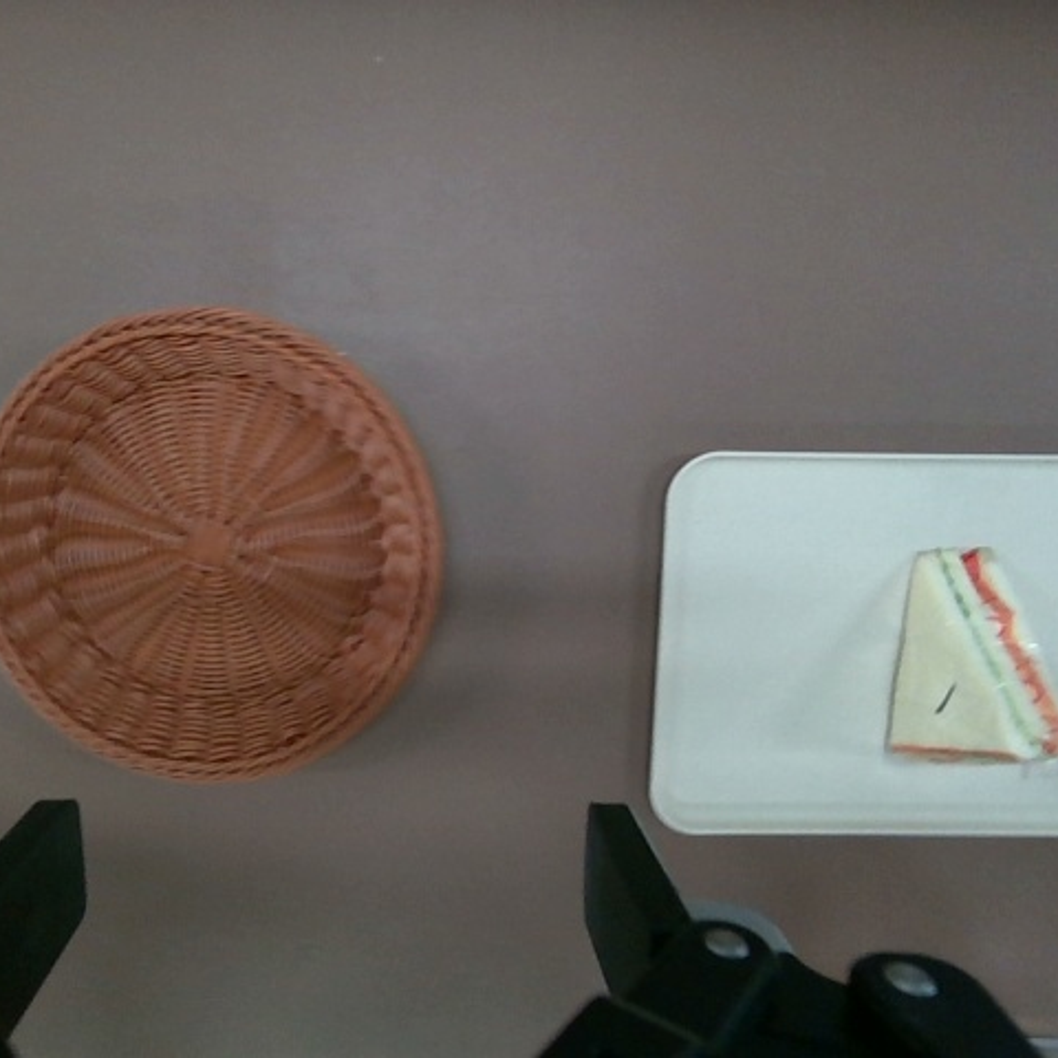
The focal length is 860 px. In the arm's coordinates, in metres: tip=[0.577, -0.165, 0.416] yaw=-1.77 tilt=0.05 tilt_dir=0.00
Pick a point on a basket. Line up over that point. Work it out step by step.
Basket: pixel (206, 541)
Where the gripper would land: (389, 554)
Offset right in the image ≈ -0.121 m
Offset up in the image ≈ 0.007 m
Image right, in the arm's axes = (cos(yaw), sin(yaw)) = (cos(-1.77), sin(-1.77)) = (-0.198, -0.980)
Image up, in the arm's axes = (-sin(yaw), cos(yaw)) = (0.980, -0.198)
Move = offset right * image right + offset up * image up = -0.121 * (-0.198, -0.980) + 0.007 * (0.980, -0.198) = (0.031, 0.117) m
Goal = tip + move = (0.577, -0.165) + (0.031, 0.117) = (0.608, -0.048) m
Length of the move = sqrt(0.031^2 + 0.117^2) = 0.121 m
Lined up already (within 0.02 m)? 0.121 >= 0.02, so no
